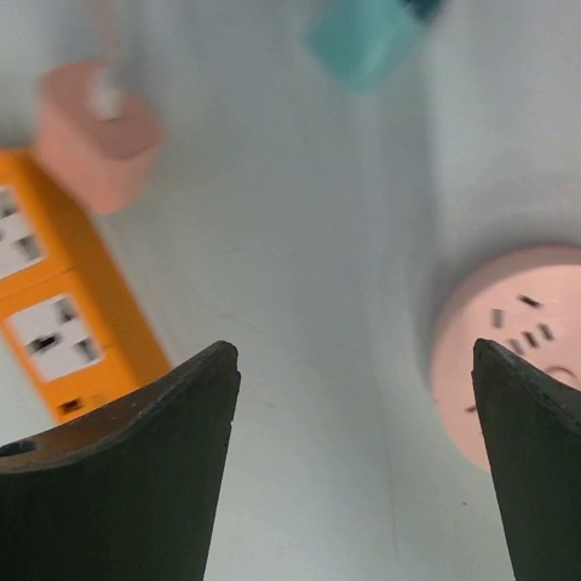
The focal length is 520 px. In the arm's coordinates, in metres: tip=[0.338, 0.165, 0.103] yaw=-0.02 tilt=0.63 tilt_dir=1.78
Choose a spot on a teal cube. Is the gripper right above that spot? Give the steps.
Teal cube: at (364, 38)
Where the gripper would land: (387, 278)
Error right in the image ≈ -0.004 m
Error up in the image ≈ 0.091 m
Image right, in the arm's axes = (cos(yaw), sin(yaw)) = (cos(-0.02), sin(-0.02)) = (1.000, -0.020)
Image up, in the arm's axes = (-sin(yaw), cos(yaw)) = (0.020, 1.000)
Move = error right · image right + error up · image up = -0.004 · (1.000, -0.020) + 0.091 · (0.020, 1.000) = (-0.002, 0.091) m
Target = tip + move = (0.338, 0.165) + (-0.002, 0.091) = (0.336, 0.256) m
Distance to move = √((-0.002)² + 0.091²) = 0.091 m
Lined up (within 0.02 m)? 0.091 ≥ 0.02, so no
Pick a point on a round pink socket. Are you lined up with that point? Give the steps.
Round pink socket: at (562, 343)
Where the gripper would land: (387, 278)
Error right in the image ≈ 0.071 m
Error up in the image ≈ -0.017 m
Image right, in the arm's axes = (cos(yaw), sin(yaw)) = (cos(-0.02), sin(-0.02)) = (1.000, -0.020)
Image up, in the arm's axes = (-sin(yaw), cos(yaw)) = (0.020, 1.000)
Move = error right · image right + error up · image up = 0.071 · (1.000, -0.020) + (-0.017) · (0.020, 1.000) = (0.071, -0.018) m
Target = tip + move = (0.338, 0.165) + (0.071, -0.018) = (0.409, 0.147) m
Distance to move = √(0.071² + (-0.018)²) = 0.073 m
Lined up (within 0.02 m)? 0.073 ≥ 0.02, so no
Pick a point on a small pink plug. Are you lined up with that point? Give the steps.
Small pink plug: at (96, 132)
Where the gripper would land: (387, 278)
Error right in the image ≈ -0.101 m
Error up in the image ≈ 0.062 m
Image right, in the arm's axes = (cos(yaw), sin(yaw)) = (cos(-0.02), sin(-0.02)) = (1.000, -0.020)
Image up, in the arm's axes = (-sin(yaw), cos(yaw)) = (0.020, 1.000)
Move = error right · image right + error up · image up = -0.101 · (1.000, -0.020) + 0.062 · (0.020, 1.000) = (-0.100, 0.064) m
Target = tip + move = (0.338, 0.165) + (-0.100, 0.064) = (0.238, 0.229) m
Distance to move = √((-0.100)² + 0.064²) = 0.119 m
Lined up (within 0.02 m)? 0.119 ≥ 0.02, so no
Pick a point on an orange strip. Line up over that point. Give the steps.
Orange strip: at (44, 279)
Where the gripper would land: (387, 278)
Error right in the image ≈ -0.143 m
Error up in the image ≈ 0.003 m
Image right, in the arm's axes = (cos(yaw), sin(yaw)) = (cos(-0.02), sin(-0.02)) = (1.000, -0.020)
Image up, in the arm's axes = (-sin(yaw), cos(yaw)) = (0.020, 1.000)
Move = error right · image right + error up · image up = -0.143 · (1.000, -0.020) + 0.003 · (0.020, 1.000) = (-0.143, 0.006) m
Target = tip + move = (0.338, 0.165) + (-0.143, 0.006) = (0.195, 0.171) m
Distance to move = √((-0.143)² + 0.006²) = 0.143 m
Lined up before the move (within 0.02 m)? 0.143 ≥ 0.02, so no
